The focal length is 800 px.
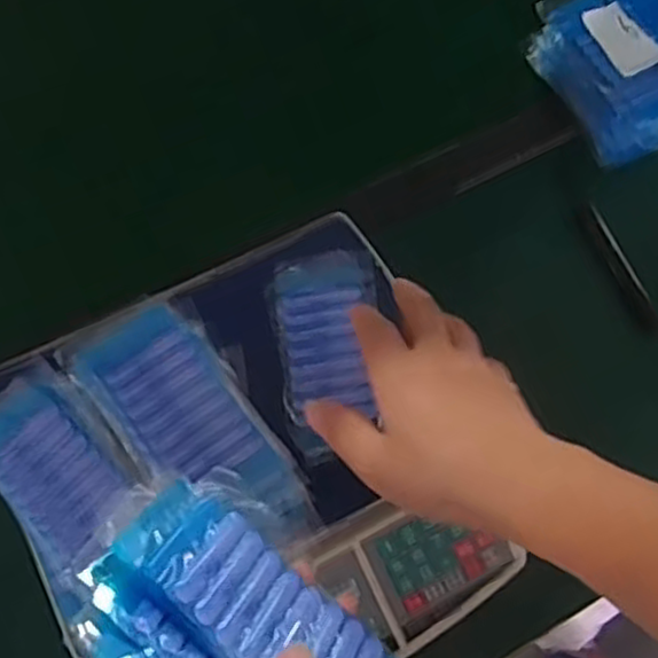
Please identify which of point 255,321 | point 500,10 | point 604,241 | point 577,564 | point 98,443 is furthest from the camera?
point 500,10

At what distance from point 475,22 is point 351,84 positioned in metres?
0.163

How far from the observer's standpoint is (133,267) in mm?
958

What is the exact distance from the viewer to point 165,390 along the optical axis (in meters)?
0.475

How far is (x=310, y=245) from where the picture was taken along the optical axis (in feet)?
1.776

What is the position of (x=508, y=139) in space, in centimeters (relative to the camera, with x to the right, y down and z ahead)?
(19.4, -20.4, 85.1)

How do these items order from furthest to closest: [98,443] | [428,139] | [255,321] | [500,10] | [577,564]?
[428,139], [500,10], [255,321], [98,443], [577,564]

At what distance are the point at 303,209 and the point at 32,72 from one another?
0.336m

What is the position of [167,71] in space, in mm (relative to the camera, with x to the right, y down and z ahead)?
(-187, -302, 955)

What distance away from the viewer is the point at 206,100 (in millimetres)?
964

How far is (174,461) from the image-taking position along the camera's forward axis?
457mm

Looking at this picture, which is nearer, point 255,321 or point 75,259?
point 255,321

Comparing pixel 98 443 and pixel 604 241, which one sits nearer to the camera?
pixel 98 443

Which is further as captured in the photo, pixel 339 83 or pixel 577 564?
pixel 339 83

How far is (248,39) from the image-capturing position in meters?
0.950

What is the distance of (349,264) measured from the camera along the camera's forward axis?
21.16 inches

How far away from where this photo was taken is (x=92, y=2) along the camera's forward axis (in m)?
0.930

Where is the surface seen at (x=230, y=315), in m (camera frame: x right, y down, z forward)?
(-0.063, -0.008, 0.526)

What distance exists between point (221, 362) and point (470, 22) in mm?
535

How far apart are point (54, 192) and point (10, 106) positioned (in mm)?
102

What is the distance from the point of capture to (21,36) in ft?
3.005

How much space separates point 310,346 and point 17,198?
54.3 centimetres

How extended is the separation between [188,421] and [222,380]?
0.033m
